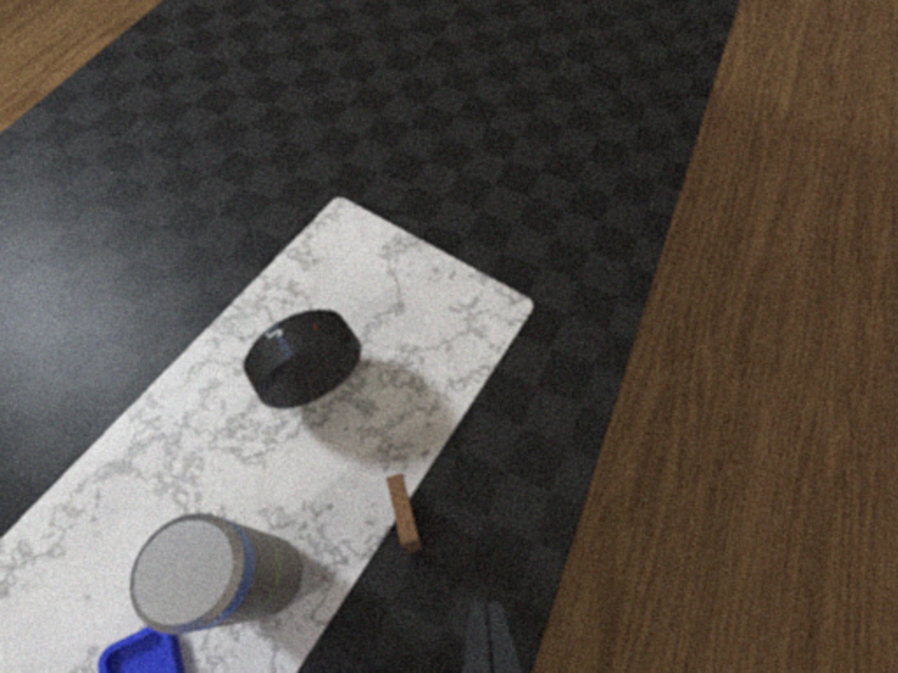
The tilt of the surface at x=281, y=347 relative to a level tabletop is 14°.
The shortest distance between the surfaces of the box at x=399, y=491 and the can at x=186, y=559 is 7 centimeters.
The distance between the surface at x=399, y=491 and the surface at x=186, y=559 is 12 centimeters.
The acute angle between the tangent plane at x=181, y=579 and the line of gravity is 90°.
